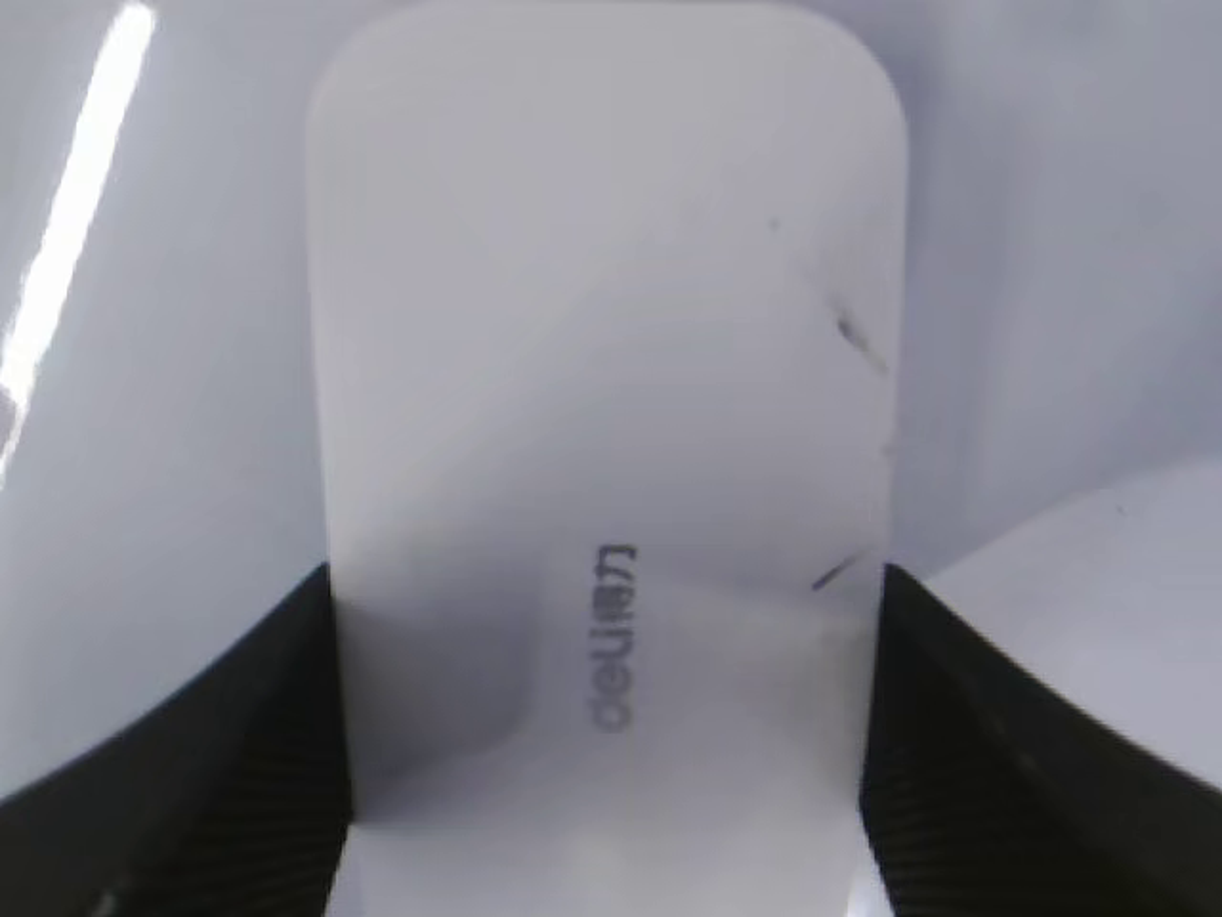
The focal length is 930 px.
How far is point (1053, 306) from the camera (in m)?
0.12
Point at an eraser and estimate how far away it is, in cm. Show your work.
Pixel: (602, 440)
Endpoints: (321, 458), (888, 458)
Size in pixels = 888 - 321 = 567 px
Actual size: about 5.9 cm
Depth = focal length * actual size / size in pixels = 930 * 5.9 / 567 = 9.7 cm
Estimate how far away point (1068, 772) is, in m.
0.07
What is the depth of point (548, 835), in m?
0.11
